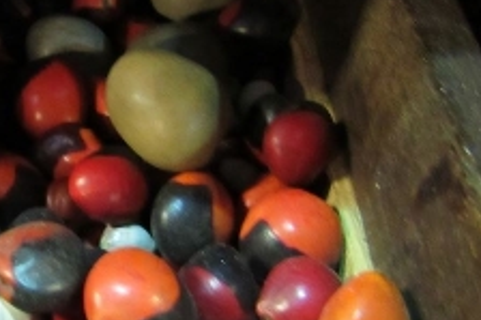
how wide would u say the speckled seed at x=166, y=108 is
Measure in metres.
0.021 metres
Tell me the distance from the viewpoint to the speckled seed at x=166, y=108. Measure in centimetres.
23.0 centimetres
